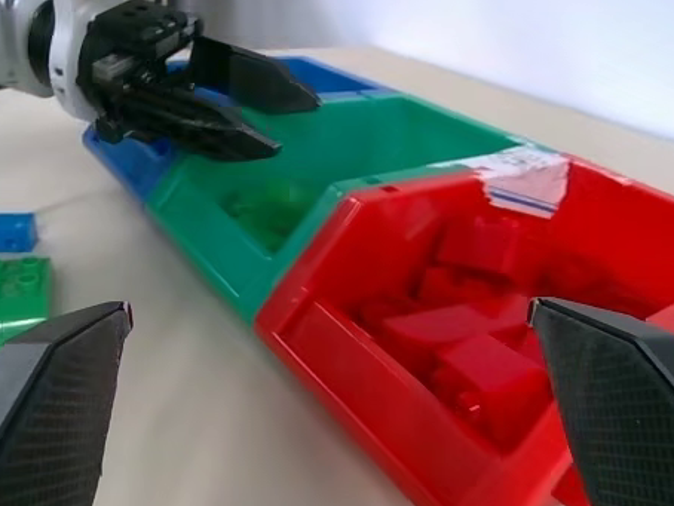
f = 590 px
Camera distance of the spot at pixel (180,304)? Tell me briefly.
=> The camera is 27.9 cm from the spot at pixel (180,304).
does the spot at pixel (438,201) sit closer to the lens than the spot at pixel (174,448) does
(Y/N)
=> N
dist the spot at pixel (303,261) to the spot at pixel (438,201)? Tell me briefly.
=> I get 6.4 cm.
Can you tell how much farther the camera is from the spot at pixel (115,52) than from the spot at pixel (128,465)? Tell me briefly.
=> The spot at pixel (115,52) sits 8.5 cm further back.
